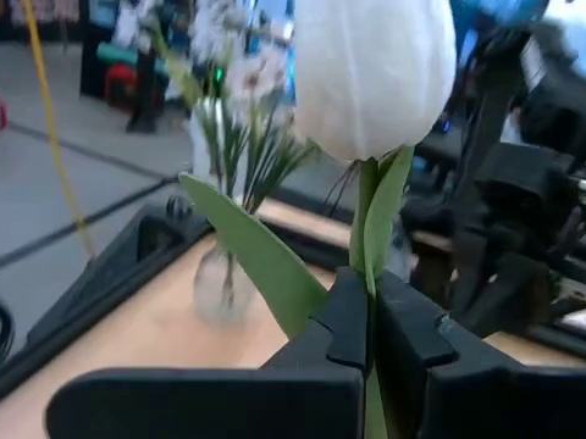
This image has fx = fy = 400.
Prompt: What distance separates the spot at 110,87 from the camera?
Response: 432.9 centimetres

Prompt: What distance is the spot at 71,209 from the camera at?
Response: 247.1 centimetres

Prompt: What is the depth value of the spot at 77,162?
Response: 306.2 centimetres

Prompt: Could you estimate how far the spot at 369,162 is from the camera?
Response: 10.3 centimetres

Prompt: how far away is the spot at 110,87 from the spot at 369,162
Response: 484.5 centimetres

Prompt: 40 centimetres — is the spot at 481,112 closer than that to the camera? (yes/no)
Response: No

